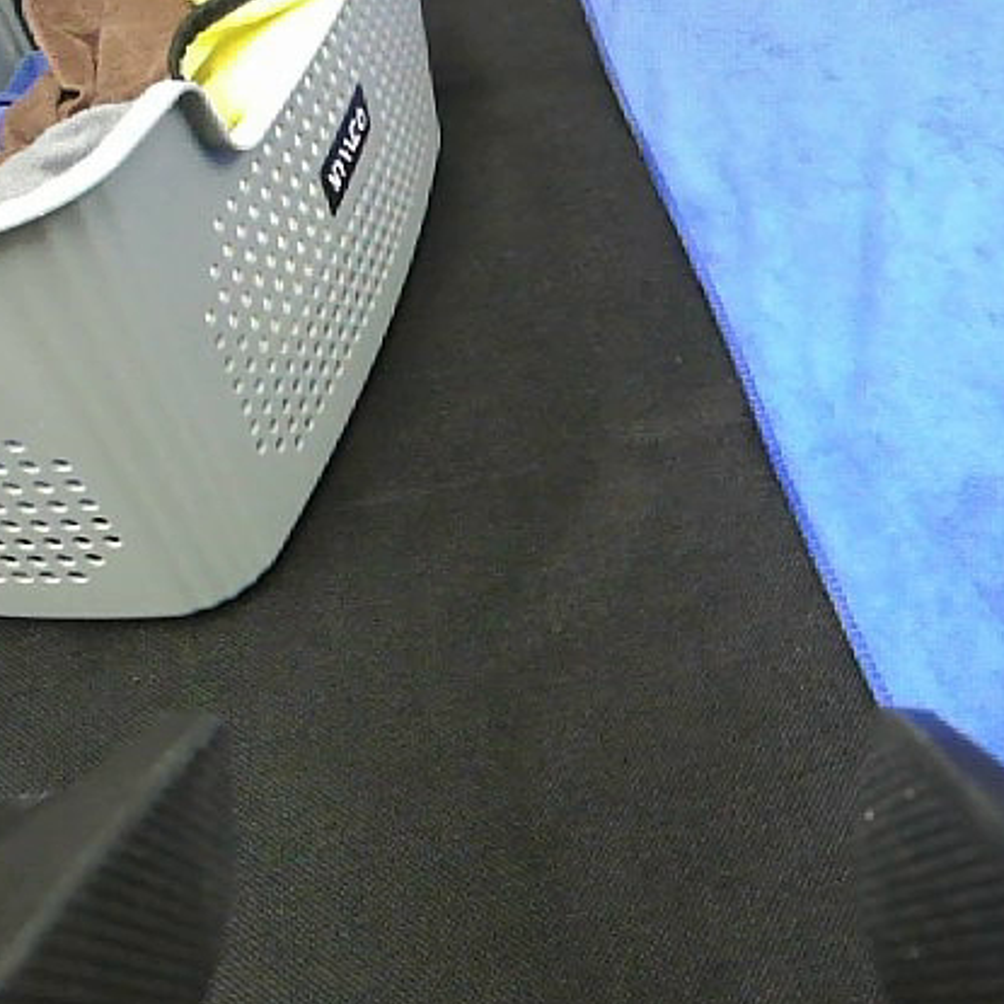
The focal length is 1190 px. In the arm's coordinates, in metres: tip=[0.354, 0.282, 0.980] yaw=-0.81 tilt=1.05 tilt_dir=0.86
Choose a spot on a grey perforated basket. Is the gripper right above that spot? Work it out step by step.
Grey perforated basket: pixel (124, 354)
Where the gripper would land: below the image
Gap right in the image ≈ -0.136 m
Gap up in the image ≈ 0.193 m
Image right, in the arm's axes = (cos(yaw), sin(yaw)) = (cos(-0.81), sin(-0.81)) = (0.689, -0.724)
Image up, in the arm's axes = (-sin(yaw), cos(yaw)) = (0.724, 0.689)
Move = gap right × image right + gap up × image up = -0.136 × (0.689, -0.724) + 0.193 × (0.724, 0.689) = (0.046, 0.231) m
New position = tip + move = (0.354, 0.282) + (0.046, 0.231) = (0.400, 0.513) m
Distance to move = √(0.046² + 0.231²) = 0.236 m
Lined up (within 0.02 m)? 0.236 ≥ 0.02, so no
